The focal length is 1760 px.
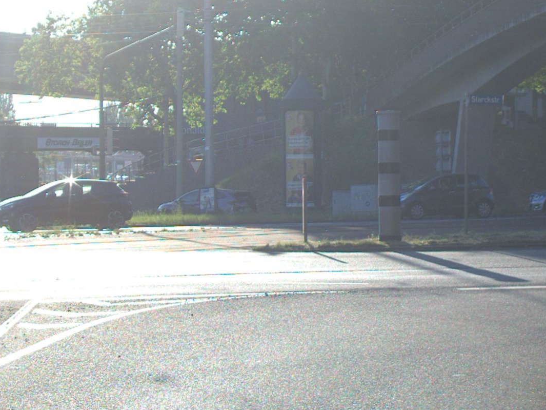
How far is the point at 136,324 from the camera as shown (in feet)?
56.9

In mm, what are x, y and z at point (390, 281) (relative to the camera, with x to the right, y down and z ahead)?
(1583, 1028, 23725)

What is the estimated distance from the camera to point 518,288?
74.6ft

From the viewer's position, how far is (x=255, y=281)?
77.9ft

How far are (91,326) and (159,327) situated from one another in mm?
673

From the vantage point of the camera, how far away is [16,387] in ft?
40.4

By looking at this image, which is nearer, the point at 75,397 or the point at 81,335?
the point at 75,397

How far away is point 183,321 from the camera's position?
58.1ft

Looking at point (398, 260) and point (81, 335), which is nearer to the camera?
point (81, 335)

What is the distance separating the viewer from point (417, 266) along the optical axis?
2749cm

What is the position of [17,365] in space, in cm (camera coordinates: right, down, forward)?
(-201, 125, 1379)

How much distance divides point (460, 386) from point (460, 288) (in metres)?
10.1

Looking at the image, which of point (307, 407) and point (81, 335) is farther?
point (81, 335)

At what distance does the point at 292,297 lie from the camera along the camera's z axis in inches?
822

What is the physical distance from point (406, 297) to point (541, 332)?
13.6ft

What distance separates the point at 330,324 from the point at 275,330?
817mm

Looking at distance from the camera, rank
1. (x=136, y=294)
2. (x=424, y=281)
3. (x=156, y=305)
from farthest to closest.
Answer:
(x=424, y=281), (x=136, y=294), (x=156, y=305)

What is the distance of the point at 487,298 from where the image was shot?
2092cm

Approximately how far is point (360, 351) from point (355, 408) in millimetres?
3507

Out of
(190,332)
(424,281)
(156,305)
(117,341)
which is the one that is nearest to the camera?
(117,341)

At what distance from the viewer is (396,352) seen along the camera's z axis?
1502cm

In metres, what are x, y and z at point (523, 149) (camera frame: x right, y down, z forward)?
(10.89, -2.40, 76.77)

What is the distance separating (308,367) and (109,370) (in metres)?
1.59
